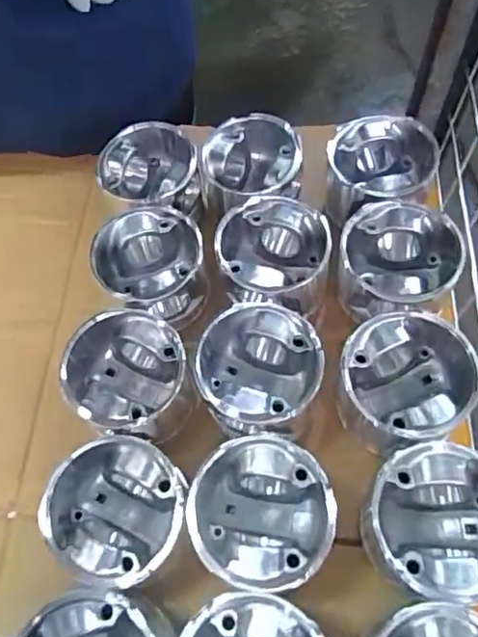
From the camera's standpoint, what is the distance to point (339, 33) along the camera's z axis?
3.691ft

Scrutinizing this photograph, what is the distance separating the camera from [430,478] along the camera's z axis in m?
0.406

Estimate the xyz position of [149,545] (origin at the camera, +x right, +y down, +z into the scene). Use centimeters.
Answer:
(-6.5, 16.1, 44.0)

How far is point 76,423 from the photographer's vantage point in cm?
52.6

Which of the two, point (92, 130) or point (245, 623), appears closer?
point (245, 623)

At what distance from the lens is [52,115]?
614 millimetres

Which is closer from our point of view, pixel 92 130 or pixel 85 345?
pixel 85 345

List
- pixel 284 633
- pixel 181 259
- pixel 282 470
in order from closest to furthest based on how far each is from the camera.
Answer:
pixel 284 633
pixel 282 470
pixel 181 259

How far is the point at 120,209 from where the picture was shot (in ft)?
1.996

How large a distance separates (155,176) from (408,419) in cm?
32.7

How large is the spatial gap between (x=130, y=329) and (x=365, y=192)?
0.743 ft

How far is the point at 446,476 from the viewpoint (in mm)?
400

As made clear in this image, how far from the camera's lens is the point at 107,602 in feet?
1.245

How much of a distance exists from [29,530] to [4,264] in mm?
258

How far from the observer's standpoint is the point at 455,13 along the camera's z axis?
0.457m

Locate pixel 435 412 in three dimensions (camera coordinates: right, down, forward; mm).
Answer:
(136, 63, 422)

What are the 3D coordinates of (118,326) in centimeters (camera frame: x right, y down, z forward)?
(-9.7, 0.5, 46.8)

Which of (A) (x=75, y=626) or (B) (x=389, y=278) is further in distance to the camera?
(B) (x=389, y=278)

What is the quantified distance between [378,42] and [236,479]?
38.46 inches

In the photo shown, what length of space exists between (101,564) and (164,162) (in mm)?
360

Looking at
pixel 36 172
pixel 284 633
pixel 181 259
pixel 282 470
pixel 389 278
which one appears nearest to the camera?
pixel 284 633

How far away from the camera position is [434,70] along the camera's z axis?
1.682 ft

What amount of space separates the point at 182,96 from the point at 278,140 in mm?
161
